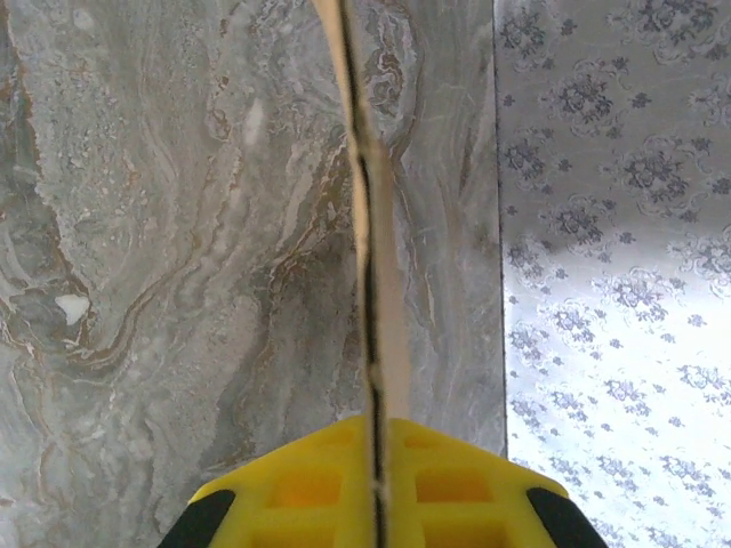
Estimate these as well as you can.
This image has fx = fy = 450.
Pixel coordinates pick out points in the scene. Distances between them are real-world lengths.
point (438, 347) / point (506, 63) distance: 0.307 m
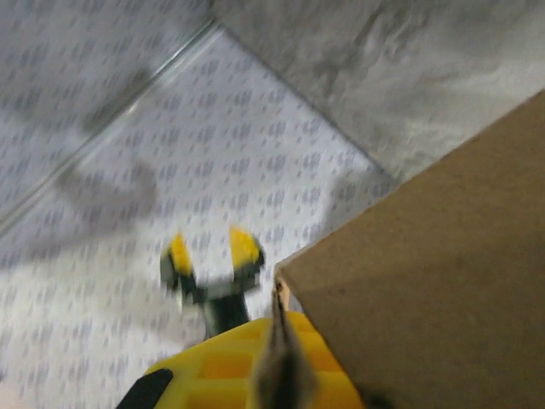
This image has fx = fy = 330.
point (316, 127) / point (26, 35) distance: 0.587 m
